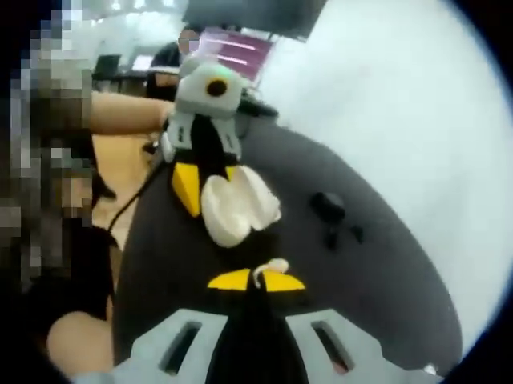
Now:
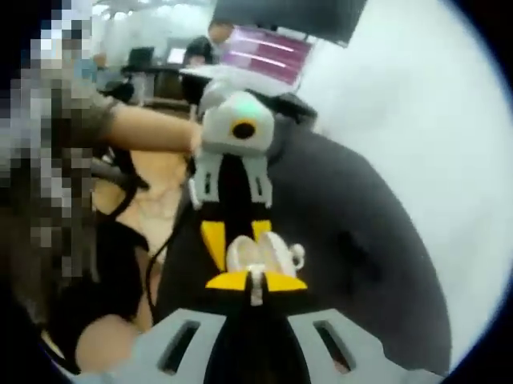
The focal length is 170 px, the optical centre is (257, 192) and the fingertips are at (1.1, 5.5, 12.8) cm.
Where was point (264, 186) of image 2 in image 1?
[234, 141]
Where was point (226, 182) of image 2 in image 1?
[198, 138]
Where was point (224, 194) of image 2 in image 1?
[197, 146]
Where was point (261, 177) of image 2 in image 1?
[231, 135]
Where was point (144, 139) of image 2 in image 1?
[116, 119]
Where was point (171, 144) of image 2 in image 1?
[142, 120]
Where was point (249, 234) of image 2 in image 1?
[223, 175]
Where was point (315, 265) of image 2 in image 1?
[292, 222]
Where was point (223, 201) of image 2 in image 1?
[195, 151]
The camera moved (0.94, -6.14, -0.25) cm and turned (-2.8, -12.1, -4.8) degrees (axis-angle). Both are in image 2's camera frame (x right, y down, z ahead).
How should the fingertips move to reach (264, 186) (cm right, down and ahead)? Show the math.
Match in image 1: (234, 141)
Lens distortion: small
With the camera's turn undone = (234, 141) rotated by (2.8, 12.1, 4.8) degrees = (275, 132)
Parallax in y = 132 - 186 = -54 px
Pixels from centre = 132 - 192 = -60 px
Depth = (focal length * move down - pixels from centre * move ahead) / parallax = (170 * (-6.14) - (-60) * (-0.25)) / (-54) = (-1043.8 - 15) / (-54) = -1058.8 / (-54) = 19.6 cm
Right of the camera = (x - centre x) * depth / focal length = (264 - 257) * 19.6 / 170 = 0.8 cm
Down from the camera = (y - centre y) * depth / focal length = (186 - 192) * 19.6 / 170 = -0.7 cm
Offset = (right, down, depth) - fingertips = (0.8, -0.7, 19.6) - (1.1, 5.5, 12.8) = (-0.3, -6.2, 6.8) cm
Is that point where the fingertips would close? no
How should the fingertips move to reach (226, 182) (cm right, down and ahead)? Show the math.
Match in image 1: (198, 138)
Lens distortion: too large to triangulate
Depth by eye: about 18.4 cm
Right of the camera = (x - centre x) * depth / focal length = (226 - 257) * 18.4 / 170 = -3.4 cm
Down from the camera = (y - centre y) * depth / focal length = (182 - 192) * 18.4 / 170 = -1.1 cm
Offset = (right, down, depth) - fingertips = (-3.4, -1.1, 18.4) - (1.1, 5.5, 12.8) = (-4.5, -6.6, 5.6) cm
Is that point where the fingertips would close? no
